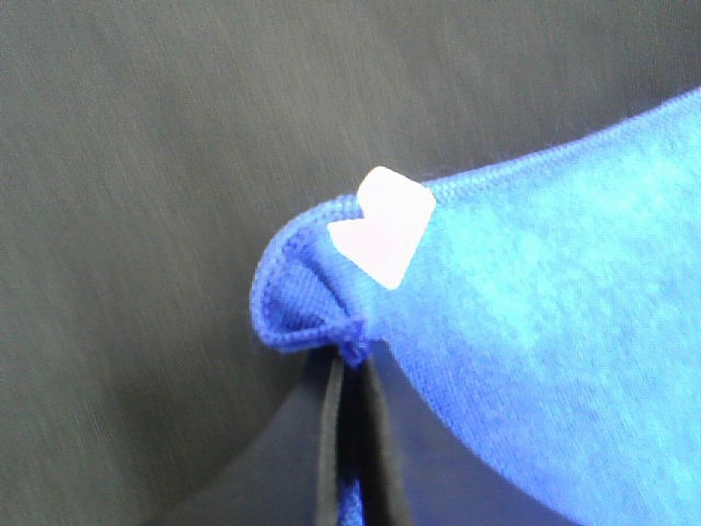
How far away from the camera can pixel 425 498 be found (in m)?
0.06

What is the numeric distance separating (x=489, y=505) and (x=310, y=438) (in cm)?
2.7

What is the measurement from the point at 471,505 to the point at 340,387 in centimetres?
3.8

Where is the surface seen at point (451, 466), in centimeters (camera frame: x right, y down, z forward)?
(1.4, 3.0, 7.2)

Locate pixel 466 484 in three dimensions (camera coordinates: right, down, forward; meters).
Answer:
(0.015, 0.030, 0.067)

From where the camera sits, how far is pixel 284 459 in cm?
7.3

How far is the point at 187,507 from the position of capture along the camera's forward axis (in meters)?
0.06

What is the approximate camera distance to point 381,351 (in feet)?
0.36

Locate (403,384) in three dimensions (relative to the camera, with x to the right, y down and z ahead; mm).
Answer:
(10, 26, 96)

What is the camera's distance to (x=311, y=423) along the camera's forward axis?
8.3cm

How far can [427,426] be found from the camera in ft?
0.27

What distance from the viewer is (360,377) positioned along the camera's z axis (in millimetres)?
102

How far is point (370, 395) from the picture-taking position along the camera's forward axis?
0.307ft

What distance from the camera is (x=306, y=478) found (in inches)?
2.70
